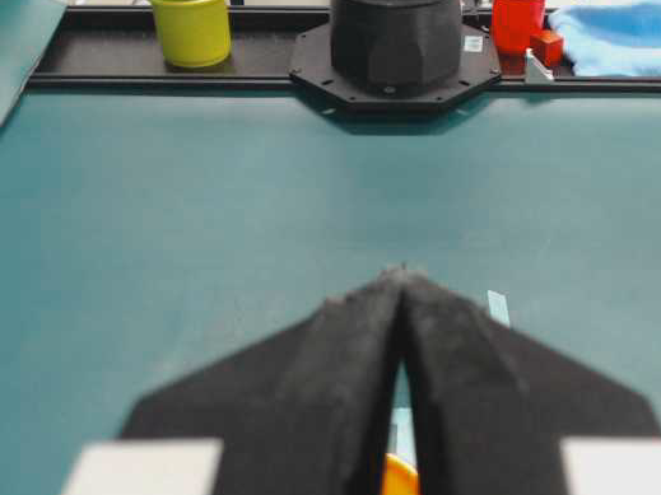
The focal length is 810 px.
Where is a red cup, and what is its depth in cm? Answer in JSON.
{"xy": [517, 14], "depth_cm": 75.1}
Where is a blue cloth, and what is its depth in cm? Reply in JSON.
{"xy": [631, 34], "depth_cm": 79.4}
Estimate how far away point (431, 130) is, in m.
0.682
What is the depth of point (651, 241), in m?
0.562
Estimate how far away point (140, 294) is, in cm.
51.4
